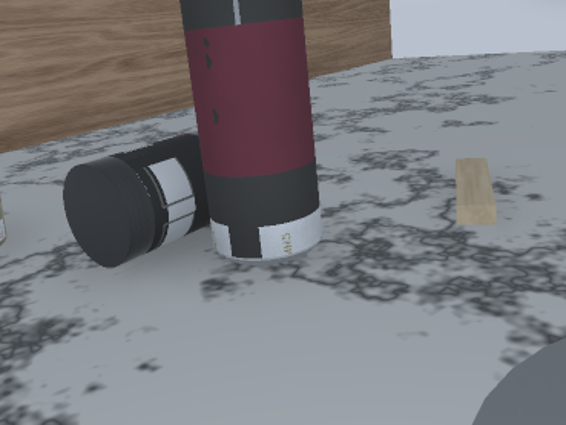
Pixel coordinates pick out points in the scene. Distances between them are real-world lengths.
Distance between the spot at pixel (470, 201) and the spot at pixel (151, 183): 15.5 centimetres
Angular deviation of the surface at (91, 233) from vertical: 0°
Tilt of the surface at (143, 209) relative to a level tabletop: 82°
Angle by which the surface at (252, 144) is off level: 90°
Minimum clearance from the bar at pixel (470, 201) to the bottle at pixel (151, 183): 10.7 centimetres
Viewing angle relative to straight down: 72°
